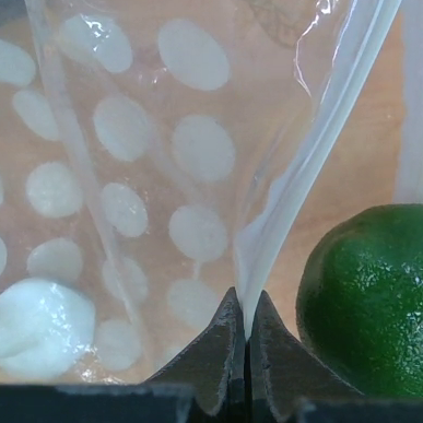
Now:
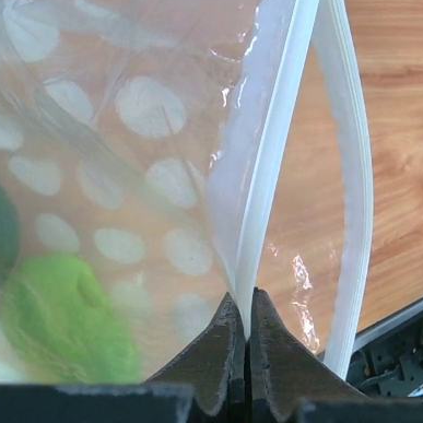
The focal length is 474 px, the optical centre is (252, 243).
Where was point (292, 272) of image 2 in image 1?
hidden
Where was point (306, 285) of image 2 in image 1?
hidden
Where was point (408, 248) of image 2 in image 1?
out of view
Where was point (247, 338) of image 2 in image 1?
on the gripper
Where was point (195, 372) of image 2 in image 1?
on the gripper
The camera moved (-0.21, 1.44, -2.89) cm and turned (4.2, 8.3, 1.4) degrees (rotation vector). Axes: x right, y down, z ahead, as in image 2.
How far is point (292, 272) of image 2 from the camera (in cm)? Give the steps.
In image 1: hidden, so can't triangulate
Depth ≈ 43.6 cm
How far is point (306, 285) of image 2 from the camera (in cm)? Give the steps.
In image 1: hidden, so can't triangulate
Depth ≈ 44.4 cm
